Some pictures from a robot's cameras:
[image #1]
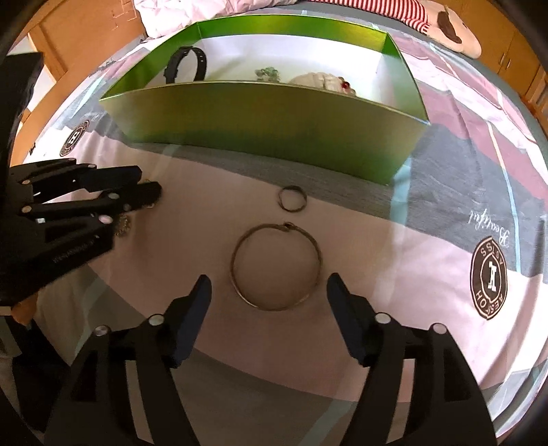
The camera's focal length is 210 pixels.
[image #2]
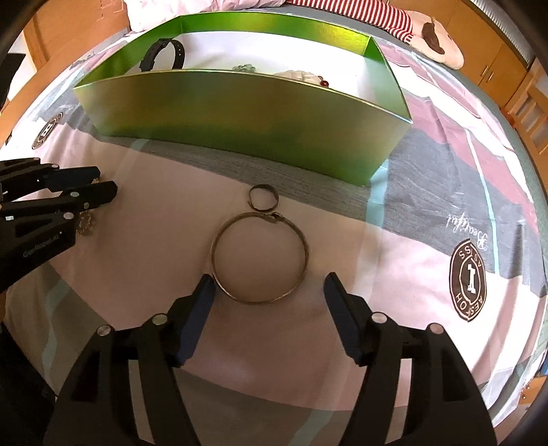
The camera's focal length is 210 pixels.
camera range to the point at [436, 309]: 12 centimetres.
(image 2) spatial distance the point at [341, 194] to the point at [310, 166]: 3 centimetres.
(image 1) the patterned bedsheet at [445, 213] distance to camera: 14 centimetres.
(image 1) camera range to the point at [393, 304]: 12 centimetres.
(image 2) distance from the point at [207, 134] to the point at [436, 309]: 23 centimetres.
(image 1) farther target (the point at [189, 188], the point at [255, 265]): The point at [189, 188].
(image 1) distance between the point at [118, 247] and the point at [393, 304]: 22 centimetres.
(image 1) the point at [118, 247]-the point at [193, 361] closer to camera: The point at [193, 361].
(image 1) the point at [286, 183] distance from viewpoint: 16 centimetres.
